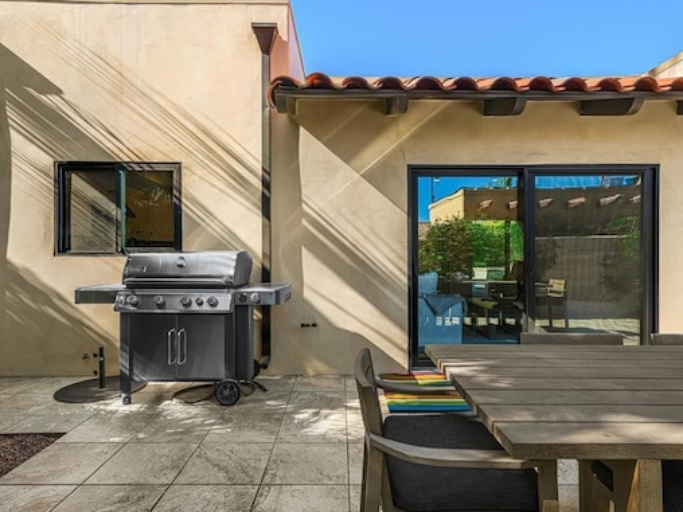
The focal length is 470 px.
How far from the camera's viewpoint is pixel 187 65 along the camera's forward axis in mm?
5181

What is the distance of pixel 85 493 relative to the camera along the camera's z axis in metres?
2.62

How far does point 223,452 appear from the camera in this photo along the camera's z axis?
3127mm

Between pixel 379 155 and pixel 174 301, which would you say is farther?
pixel 379 155

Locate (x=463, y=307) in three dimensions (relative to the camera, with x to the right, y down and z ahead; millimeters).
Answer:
(1335, 558, 5055)

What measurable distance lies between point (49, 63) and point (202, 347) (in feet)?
11.9

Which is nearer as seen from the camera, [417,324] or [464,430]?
[464,430]

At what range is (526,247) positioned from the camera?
4.87m

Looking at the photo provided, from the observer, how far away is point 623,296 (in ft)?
16.1

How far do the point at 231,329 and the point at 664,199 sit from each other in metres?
4.58

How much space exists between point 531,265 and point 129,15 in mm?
5088

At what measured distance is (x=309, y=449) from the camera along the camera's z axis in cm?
313

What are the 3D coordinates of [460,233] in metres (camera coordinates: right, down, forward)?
(1.29, -0.25, 5.01)

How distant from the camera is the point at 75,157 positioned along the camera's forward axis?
5.18 m

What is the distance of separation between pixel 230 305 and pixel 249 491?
67.2 inches

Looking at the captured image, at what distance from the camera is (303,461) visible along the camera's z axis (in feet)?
9.68

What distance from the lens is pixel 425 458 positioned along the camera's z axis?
56.3 inches

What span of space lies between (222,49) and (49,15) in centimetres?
188

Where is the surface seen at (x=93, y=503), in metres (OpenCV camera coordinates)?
(-1.30, 1.30, 2.52)

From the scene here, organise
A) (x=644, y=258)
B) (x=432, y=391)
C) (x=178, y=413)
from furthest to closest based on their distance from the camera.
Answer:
(x=644, y=258) → (x=178, y=413) → (x=432, y=391)

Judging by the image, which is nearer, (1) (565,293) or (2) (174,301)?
(2) (174,301)

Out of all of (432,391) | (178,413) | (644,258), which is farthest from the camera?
(644,258)

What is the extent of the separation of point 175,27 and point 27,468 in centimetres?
440
